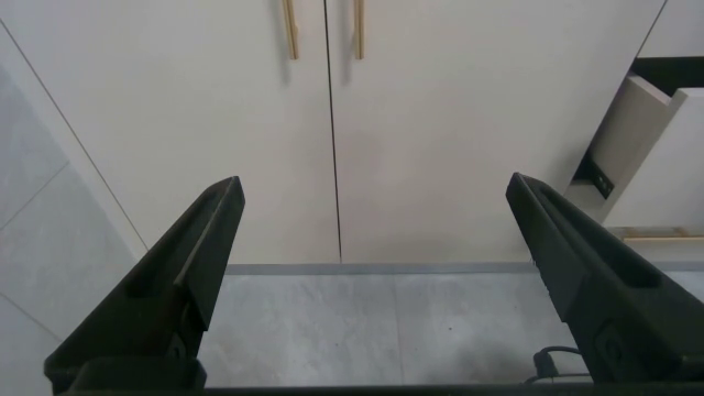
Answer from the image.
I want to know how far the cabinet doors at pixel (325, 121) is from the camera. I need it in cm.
Its depth is about 53.6 centimeters.
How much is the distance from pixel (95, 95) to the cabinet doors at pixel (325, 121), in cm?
Roughly 32.4 centimeters in a straight line.
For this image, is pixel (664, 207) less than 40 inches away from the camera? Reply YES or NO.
YES
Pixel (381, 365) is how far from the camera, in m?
Its depth is about 0.716 meters.
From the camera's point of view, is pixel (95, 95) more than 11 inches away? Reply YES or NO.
YES
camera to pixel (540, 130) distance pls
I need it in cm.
It's roughly 54.3 centimeters from the lens.
